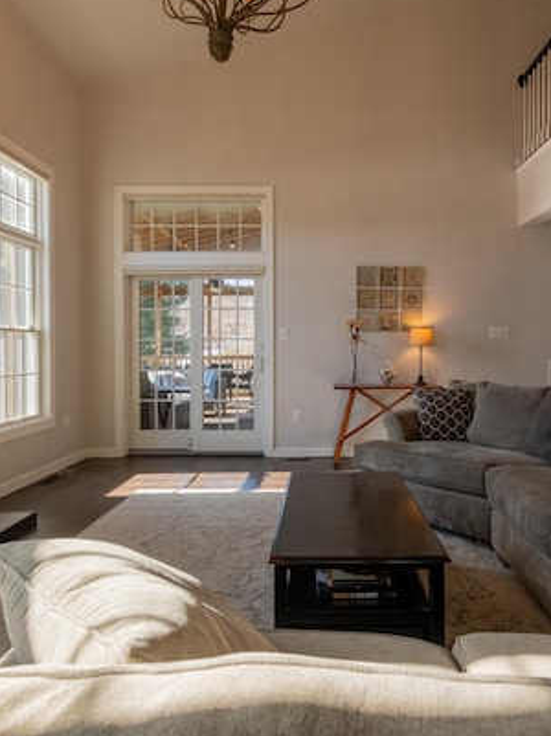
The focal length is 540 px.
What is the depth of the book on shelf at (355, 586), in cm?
192.1
